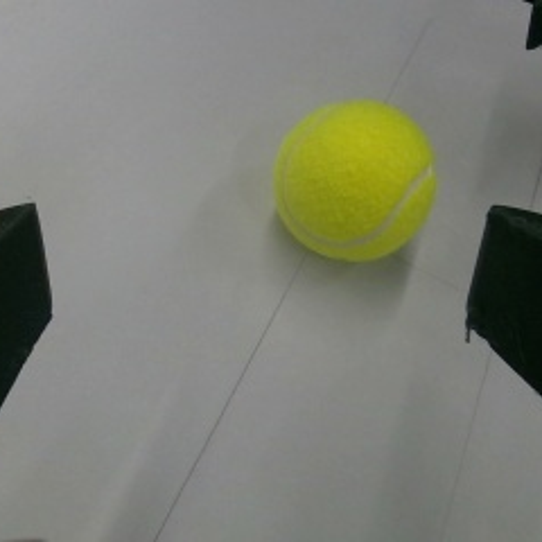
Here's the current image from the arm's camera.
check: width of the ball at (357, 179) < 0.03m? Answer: no
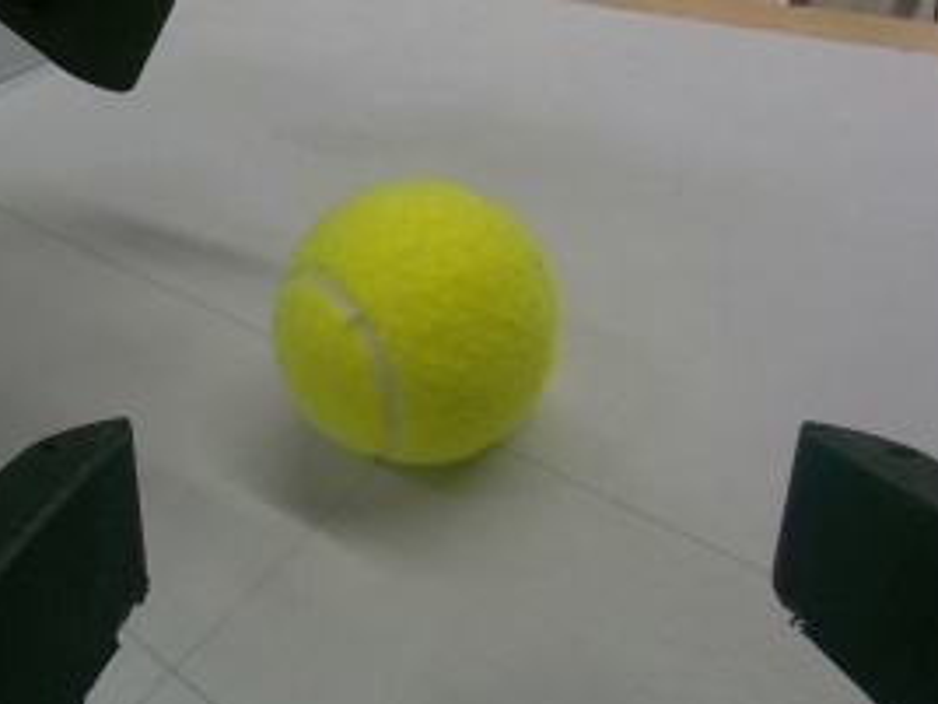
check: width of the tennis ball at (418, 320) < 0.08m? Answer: yes
